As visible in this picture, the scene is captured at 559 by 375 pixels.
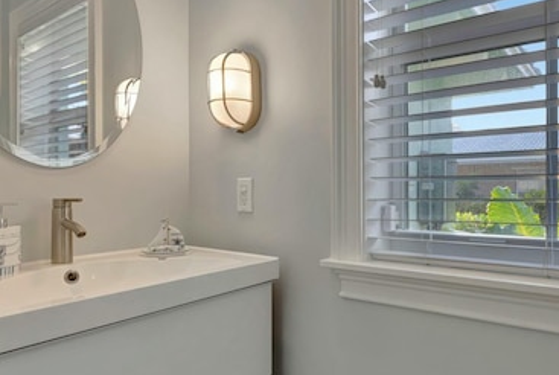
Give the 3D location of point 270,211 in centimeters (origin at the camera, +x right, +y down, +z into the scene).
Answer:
(-2, 7, 141)

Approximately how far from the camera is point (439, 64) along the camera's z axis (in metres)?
1.11

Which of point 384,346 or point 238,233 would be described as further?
point 238,233

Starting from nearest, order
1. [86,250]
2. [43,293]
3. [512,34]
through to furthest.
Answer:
[512,34], [43,293], [86,250]

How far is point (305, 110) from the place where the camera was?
1.32 metres

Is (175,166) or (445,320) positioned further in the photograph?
(175,166)

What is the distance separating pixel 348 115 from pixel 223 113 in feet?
1.34

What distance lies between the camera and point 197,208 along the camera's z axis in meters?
1.66

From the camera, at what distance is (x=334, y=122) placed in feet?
4.01

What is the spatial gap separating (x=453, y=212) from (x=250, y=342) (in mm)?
636

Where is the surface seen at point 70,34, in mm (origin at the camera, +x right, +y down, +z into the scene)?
(-600, -446, 1414)

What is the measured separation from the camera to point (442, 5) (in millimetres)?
1084

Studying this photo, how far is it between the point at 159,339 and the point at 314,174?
1.90 ft

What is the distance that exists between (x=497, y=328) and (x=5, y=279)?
1.14 metres

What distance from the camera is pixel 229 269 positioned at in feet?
3.88

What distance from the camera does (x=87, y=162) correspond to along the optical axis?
1442 millimetres

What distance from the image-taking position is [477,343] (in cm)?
100

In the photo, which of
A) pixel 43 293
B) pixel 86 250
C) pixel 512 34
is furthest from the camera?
pixel 86 250

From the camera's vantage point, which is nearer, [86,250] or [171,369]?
[171,369]

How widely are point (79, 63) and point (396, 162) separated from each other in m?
0.97

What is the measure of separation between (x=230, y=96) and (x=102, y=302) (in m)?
0.71

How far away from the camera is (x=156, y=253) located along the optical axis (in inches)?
56.2

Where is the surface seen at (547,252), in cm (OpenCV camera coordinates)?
(58, 14, 94)
